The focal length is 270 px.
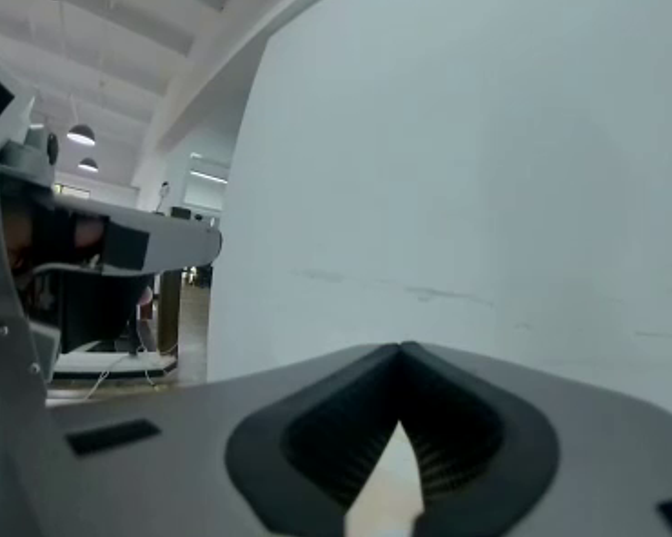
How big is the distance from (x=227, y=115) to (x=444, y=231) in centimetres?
346.0

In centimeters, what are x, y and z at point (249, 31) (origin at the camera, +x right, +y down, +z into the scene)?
(-55.8, -127.6, 118.7)

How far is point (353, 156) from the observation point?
60.6cm

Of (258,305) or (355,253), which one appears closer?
(355,253)

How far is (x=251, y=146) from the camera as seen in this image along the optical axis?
1.020 m

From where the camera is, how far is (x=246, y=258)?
0.956 m

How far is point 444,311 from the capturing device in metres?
0.439

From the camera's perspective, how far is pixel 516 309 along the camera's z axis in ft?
1.156

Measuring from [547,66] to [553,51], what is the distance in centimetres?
3.4

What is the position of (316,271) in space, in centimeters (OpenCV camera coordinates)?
(-4.6, 0.7, 67.8)

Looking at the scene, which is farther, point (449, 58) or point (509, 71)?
point (449, 58)

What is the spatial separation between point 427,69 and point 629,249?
1.669 feet

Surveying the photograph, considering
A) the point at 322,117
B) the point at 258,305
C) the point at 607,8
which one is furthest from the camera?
the point at 258,305

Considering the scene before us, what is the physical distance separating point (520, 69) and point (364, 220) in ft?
1.402

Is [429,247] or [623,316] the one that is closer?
[623,316]

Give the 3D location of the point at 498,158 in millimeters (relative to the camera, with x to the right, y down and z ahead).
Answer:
(259, -171, 364)

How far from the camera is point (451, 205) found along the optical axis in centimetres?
42.8

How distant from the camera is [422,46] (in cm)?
46.6

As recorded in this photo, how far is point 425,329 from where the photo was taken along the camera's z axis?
462mm

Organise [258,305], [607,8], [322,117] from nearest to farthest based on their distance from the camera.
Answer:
[607,8] → [322,117] → [258,305]

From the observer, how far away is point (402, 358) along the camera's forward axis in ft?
0.349

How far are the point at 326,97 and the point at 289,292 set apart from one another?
1.856 feet

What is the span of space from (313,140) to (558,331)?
0.724 m
